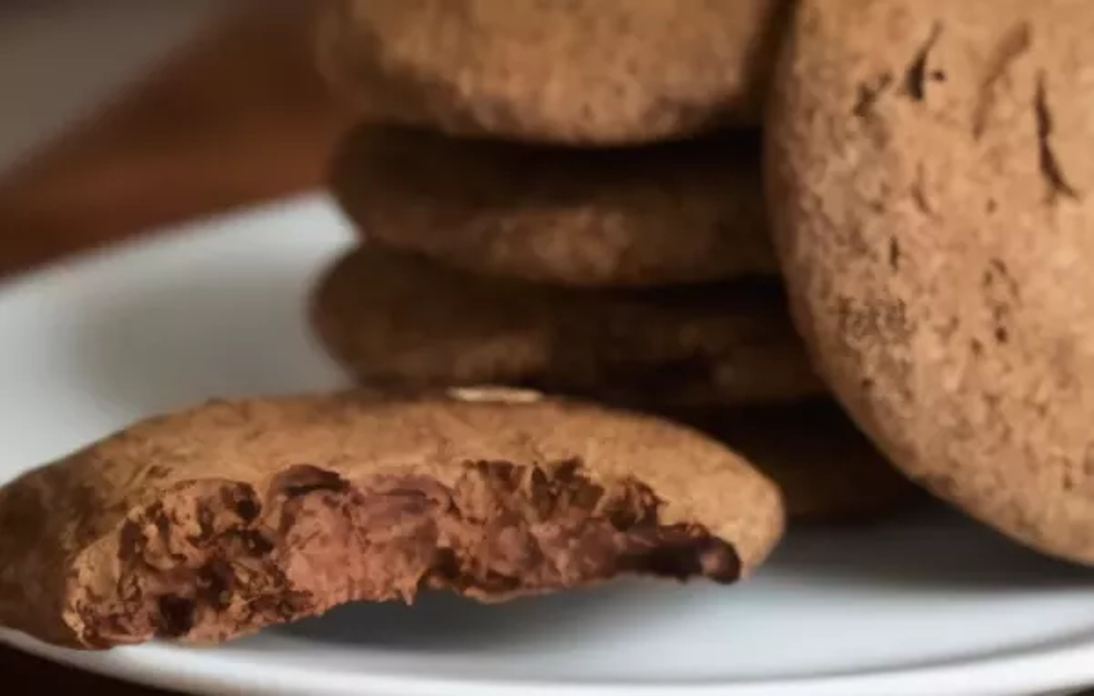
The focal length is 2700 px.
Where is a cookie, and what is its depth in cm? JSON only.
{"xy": [558, 336], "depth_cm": 31.4}
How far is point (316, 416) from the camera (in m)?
0.289
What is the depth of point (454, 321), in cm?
32.2
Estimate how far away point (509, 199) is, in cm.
31.2
